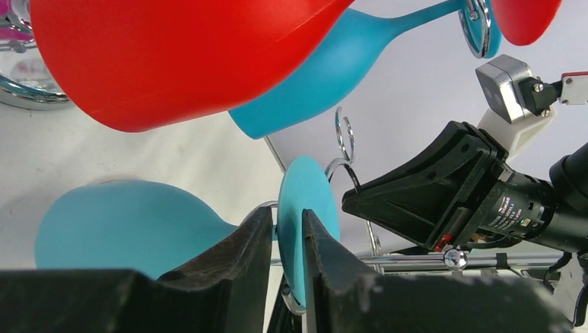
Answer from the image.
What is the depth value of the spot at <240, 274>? ~74 millimeters
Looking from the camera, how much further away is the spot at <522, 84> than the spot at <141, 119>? ~85 millimeters
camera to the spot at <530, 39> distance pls ~111 millimeters
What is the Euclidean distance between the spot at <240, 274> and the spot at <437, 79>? ~578 millimeters
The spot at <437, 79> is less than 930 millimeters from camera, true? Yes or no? yes
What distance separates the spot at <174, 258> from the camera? ~169 millimeters
